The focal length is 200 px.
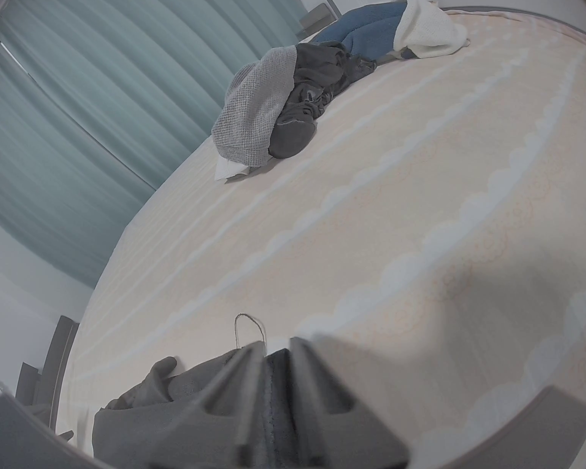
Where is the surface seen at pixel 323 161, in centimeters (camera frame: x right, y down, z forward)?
(3.1, -7.2, 19.0)

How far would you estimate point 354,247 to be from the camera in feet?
0.387

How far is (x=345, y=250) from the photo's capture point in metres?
0.121

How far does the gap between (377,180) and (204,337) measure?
18.1 cm

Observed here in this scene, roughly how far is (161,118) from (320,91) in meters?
1.338

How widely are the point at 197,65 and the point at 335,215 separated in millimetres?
1468

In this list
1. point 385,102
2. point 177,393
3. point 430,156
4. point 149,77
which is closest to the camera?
point 177,393

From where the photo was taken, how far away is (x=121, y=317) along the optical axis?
26.5cm

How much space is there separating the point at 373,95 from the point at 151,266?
1.466ft

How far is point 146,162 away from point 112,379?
4.877ft

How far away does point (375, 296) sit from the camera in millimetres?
94

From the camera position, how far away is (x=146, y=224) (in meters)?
0.582

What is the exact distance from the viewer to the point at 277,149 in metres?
0.230

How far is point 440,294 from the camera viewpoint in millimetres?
78

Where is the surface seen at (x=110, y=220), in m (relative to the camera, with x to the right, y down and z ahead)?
(-1.568, -0.134, 1.282)

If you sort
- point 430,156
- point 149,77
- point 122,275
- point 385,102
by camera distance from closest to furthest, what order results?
1. point 430,156
2. point 385,102
3. point 122,275
4. point 149,77

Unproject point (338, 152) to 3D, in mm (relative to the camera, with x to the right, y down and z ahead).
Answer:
(45, -80, 186)

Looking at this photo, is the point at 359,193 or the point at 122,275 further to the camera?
the point at 122,275

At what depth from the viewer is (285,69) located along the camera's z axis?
0.221 meters

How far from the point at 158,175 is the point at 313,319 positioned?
162.3cm

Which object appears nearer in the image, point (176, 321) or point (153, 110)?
point (176, 321)

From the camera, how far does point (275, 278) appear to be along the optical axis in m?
0.137

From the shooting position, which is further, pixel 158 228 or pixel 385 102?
pixel 158 228
